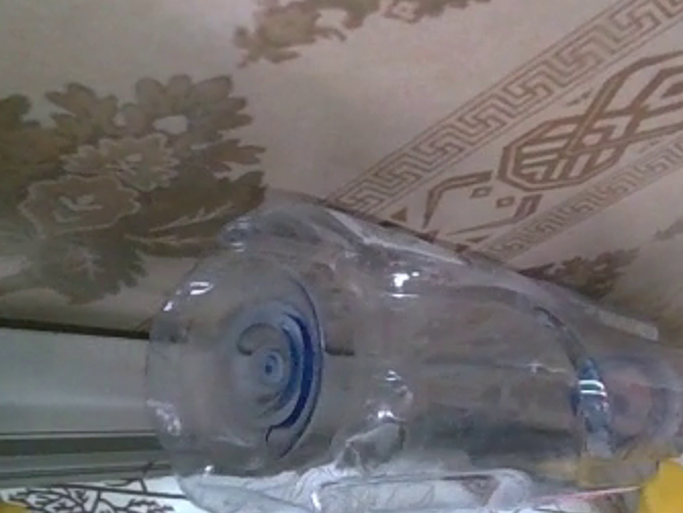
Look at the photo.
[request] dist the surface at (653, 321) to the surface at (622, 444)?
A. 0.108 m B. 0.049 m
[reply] A. 0.108 m
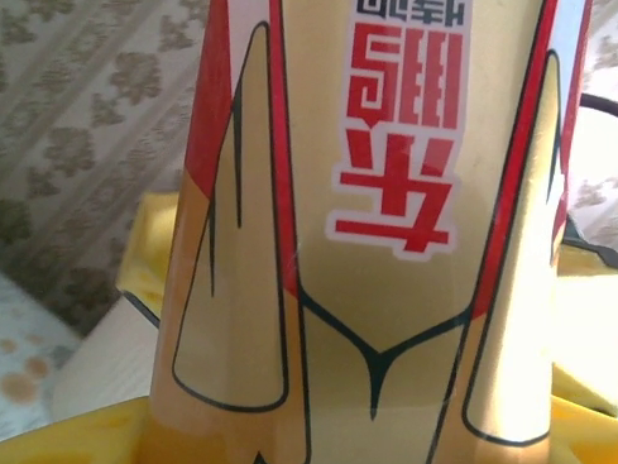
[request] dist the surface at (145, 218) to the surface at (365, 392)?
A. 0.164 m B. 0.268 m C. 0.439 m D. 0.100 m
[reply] D. 0.100 m
